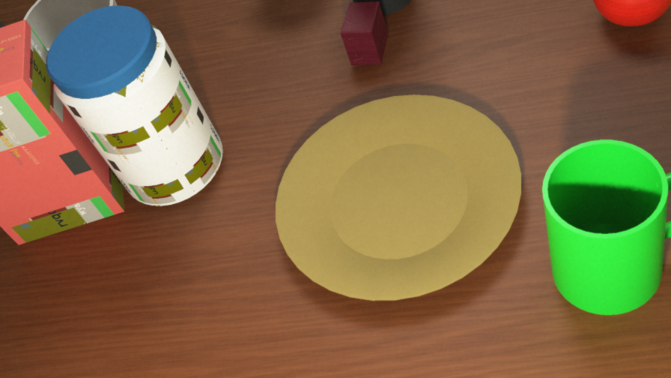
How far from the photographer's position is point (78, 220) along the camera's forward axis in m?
0.755

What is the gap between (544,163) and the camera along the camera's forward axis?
68.1 centimetres

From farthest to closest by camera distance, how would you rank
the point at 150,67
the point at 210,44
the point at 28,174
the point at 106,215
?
the point at 210,44
the point at 106,215
the point at 28,174
the point at 150,67

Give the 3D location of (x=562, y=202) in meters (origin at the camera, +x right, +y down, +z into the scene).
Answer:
(0.149, 0.009, 0.599)

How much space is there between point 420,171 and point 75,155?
0.868 ft

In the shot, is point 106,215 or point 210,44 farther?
point 210,44

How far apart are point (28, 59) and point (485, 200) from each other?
344 mm

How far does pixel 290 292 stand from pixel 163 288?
10.4 centimetres

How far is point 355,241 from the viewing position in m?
0.677

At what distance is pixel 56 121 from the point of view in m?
0.667

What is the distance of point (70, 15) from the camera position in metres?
0.810

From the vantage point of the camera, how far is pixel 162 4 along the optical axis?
0.905m

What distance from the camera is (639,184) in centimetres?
57.9

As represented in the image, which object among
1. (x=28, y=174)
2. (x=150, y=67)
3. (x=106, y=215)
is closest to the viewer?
(x=150, y=67)

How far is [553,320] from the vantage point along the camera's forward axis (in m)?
0.606

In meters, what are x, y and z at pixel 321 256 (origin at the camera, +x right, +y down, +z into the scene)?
(-0.010, 0.050, 0.667)

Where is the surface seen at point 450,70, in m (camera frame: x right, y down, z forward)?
(0.096, -0.098, 0.758)

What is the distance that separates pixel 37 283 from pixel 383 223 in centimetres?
28.7

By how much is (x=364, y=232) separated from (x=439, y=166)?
0.079 m

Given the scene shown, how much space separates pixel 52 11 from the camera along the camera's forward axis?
31.44 inches

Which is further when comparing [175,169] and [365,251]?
[175,169]

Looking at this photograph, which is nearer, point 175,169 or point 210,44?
point 175,169

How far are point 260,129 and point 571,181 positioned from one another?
28.8 cm
